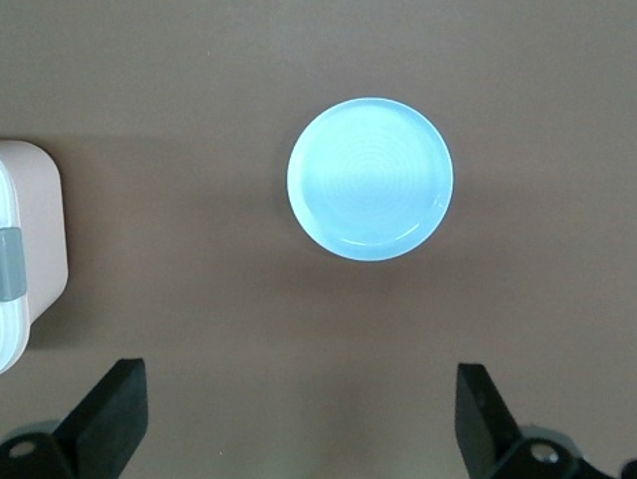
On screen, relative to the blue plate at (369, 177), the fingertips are lower.
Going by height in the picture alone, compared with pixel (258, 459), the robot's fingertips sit higher.
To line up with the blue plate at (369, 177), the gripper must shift right.
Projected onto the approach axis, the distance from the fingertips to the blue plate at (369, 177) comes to 0.442 meters.
